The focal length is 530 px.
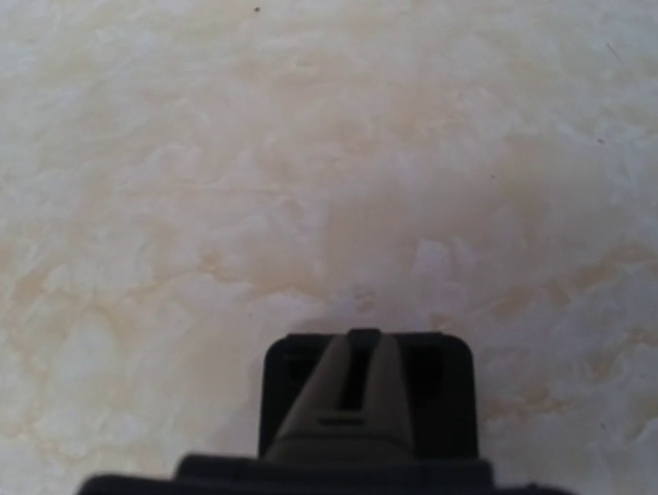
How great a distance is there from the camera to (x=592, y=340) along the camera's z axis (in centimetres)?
18.3

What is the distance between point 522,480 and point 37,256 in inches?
8.35

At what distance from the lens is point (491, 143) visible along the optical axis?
0.724ft

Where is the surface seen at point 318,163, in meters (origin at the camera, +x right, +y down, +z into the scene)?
(-0.004, -0.035, 0.222)

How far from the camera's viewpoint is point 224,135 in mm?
232

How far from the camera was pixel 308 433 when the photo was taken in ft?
0.289

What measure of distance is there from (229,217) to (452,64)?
0.126 m

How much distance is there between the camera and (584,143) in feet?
0.715

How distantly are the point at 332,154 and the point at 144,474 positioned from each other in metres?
0.146

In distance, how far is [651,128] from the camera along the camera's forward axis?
0.719 ft

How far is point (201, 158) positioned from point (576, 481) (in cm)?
19.5

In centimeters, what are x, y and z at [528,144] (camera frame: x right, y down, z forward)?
(8.6, -4.4, 21.9)

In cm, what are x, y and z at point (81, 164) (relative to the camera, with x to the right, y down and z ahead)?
(-11.4, -3.8, 23.1)

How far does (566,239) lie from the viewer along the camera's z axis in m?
0.200

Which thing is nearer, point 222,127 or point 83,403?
point 83,403

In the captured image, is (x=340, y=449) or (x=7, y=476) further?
(x=7, y=476)

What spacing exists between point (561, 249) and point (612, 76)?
10.1cm

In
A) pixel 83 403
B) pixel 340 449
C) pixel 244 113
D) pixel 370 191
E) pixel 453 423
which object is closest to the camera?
pixel 340 449

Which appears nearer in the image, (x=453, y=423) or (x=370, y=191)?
(x=453, y=423)

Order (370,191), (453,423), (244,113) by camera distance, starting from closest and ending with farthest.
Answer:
1. (453,423)
2. (370,191)
3. (244,113)

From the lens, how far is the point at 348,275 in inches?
7.89

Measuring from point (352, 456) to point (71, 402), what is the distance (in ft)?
0.488

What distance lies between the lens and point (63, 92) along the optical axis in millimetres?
252
